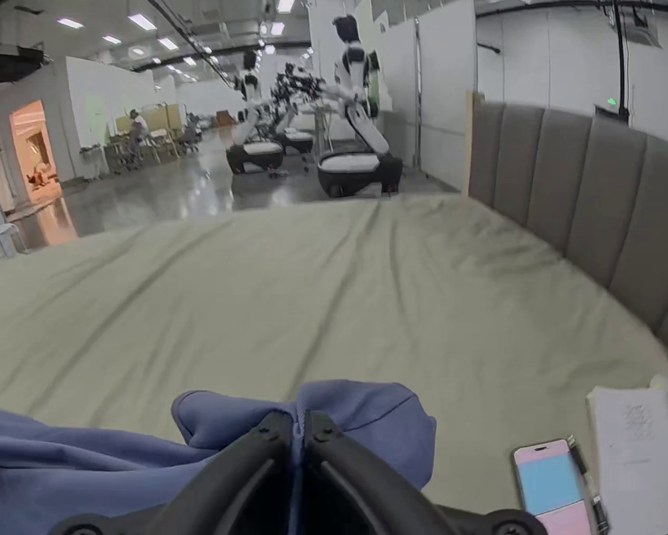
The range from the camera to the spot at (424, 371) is 0.367 metres.
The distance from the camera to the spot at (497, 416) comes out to 0.300 metres.
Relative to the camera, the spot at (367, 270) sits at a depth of 0.586 metres.
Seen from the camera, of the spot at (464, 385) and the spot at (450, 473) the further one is the spot at (464, 385).
